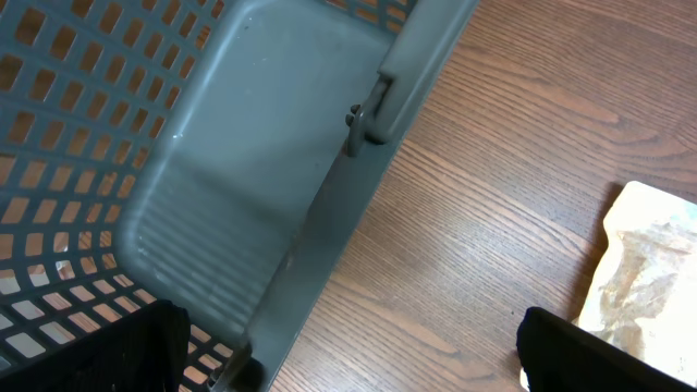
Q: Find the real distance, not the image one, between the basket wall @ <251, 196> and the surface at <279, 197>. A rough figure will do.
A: About 3 centimetres
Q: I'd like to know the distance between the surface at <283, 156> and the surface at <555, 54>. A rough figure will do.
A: About 30 centimetres
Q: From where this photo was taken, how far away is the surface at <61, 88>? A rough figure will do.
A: About 28 centimetres
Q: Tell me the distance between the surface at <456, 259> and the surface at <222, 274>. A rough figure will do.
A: About 25 centimetres
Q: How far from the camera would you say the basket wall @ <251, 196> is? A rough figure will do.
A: About 38 centimetres
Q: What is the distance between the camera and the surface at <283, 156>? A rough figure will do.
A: About 38 centimetres
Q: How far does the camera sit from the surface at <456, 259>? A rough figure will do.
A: About 37 centimetres
